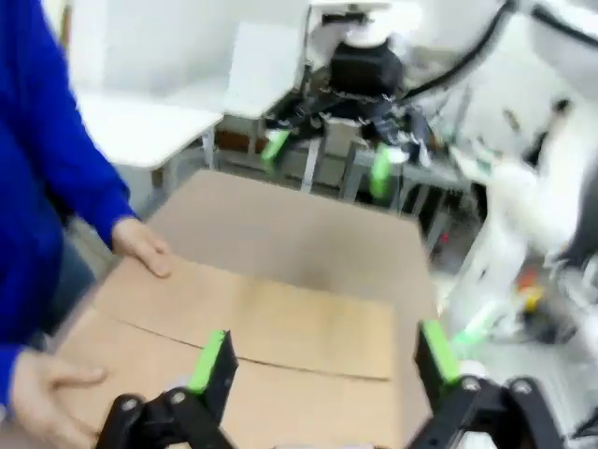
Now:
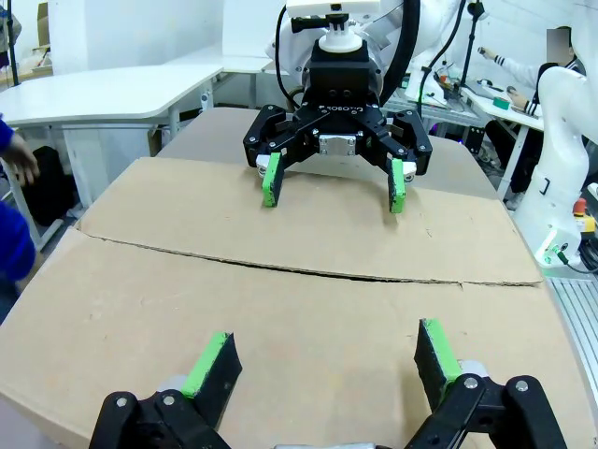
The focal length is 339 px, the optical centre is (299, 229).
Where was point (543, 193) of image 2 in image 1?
[476, 278]
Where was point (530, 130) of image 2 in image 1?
hidden
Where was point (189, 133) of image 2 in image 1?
[179, 195]
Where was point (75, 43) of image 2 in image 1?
[92, 62]
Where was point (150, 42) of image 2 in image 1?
[163, 68]
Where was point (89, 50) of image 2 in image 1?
[104, 71]
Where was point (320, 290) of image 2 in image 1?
hidden
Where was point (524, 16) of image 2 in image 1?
[528, 74]
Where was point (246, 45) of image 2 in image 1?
[250, 86]
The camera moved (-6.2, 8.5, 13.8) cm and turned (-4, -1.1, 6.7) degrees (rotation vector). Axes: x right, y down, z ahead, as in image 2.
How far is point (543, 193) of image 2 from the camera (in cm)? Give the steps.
In image 1: (476, 278)
Lens distortion: too large to triangulate
Estimated depth ≈ 54.4 cm
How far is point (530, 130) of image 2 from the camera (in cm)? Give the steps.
In image 1: hidden, so can't triangulate
Estimated depth ≈ 157.9 cm
